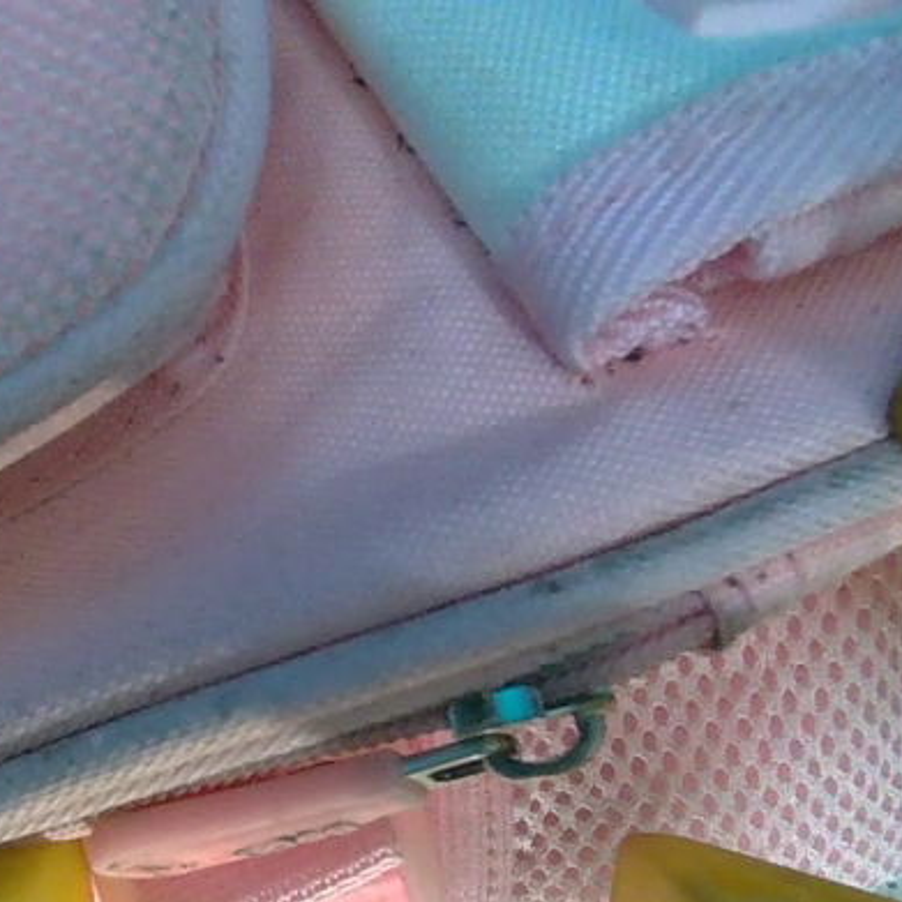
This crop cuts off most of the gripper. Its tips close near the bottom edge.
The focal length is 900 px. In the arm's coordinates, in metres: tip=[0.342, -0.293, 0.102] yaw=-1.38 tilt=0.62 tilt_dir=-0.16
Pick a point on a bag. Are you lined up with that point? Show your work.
Bag: at (208, 478)
Where the gripper would land if lowered straight down: (346, 882)
Error right in the picture ≈ -0.017 m
Error up in the picture ≈ 0.039 m
Picture right, in the arm's axes = (cos(yaw), sin(yaw)) = (cos(-1.38), sin(-1.38)) = (0.190, -0.982)
Picture up, in the arm's axes = (-sin(yaw), cos(yaw)) = (0.982, 0.190)
Move = error right × picture right + error up × picture up = -0.017 × (0.190, -0.982) + 0.039 × (0.982, 0.190) = (0.035, 0.024) m
New position = tip + move = (0.342, -0.293) + (0.035, 0.024) = (0.377, -0.269) m
Distance to move = √(0.035² + 0.024²) = 0.042 m
Lined up (within 0.02 m)? 0.042 ≥ 0.02, so no
